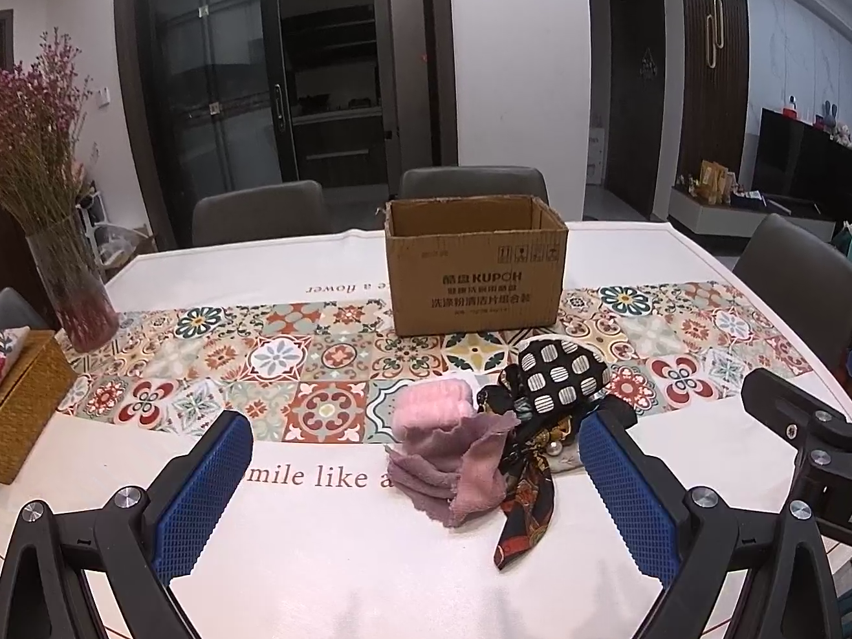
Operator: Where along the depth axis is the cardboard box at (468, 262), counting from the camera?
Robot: about 19.2 inches
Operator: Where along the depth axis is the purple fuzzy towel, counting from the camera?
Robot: about 13.5 inches
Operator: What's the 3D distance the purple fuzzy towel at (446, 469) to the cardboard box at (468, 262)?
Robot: about 10.0 inches
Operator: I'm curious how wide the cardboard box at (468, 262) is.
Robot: about 8.9 inches
